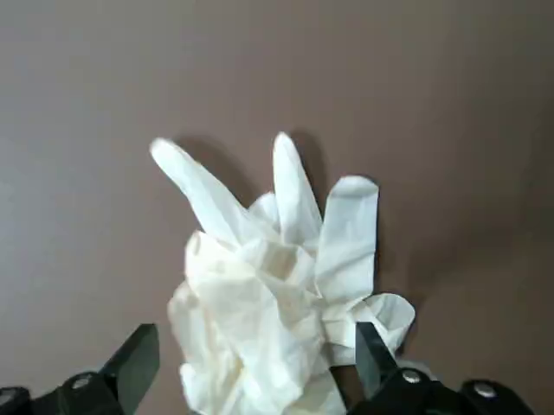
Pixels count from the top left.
end effector lateral offset to the gloves at pixel <268, 293>: right 0.4 centimetres
range to the gloves at pixel <268, 293>: 15.4 centimetres
